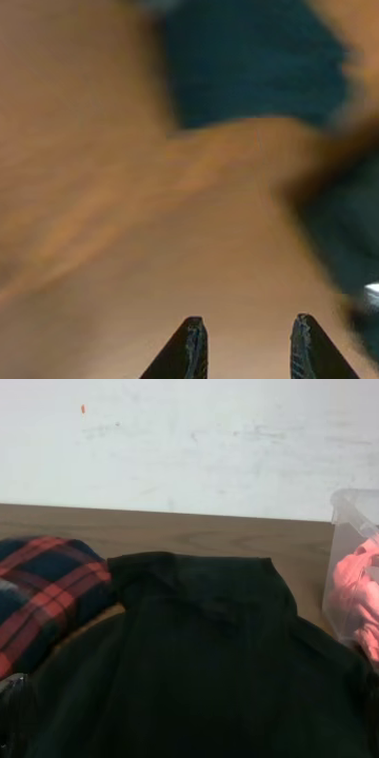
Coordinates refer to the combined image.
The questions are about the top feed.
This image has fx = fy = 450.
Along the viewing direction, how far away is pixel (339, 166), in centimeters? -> Approx. 32.6 cm.
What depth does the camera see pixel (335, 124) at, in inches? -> Approx. 13.0 in.
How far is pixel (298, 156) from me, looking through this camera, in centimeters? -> Approx. 32.7 cm.
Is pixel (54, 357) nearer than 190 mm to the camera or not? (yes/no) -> No.
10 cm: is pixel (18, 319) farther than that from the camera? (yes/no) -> Yes.
